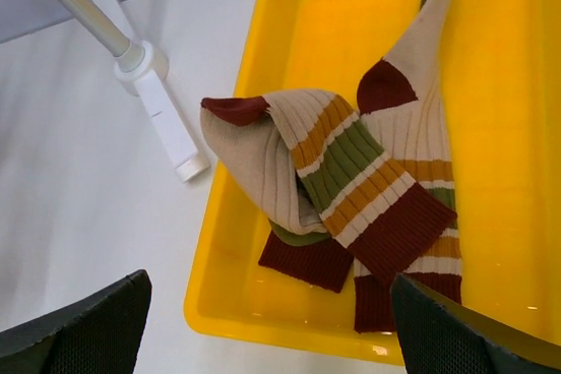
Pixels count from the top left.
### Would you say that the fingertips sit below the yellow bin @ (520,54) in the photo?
Yes.

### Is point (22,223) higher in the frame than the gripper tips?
Yes.

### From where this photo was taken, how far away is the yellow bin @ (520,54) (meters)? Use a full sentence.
Measured from the camera, the yellow bin is 0.313 m away.

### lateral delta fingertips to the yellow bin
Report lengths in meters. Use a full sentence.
With respect to the gripper tips, the lateral displacement of the yellow bin is 0.195 m to the right.

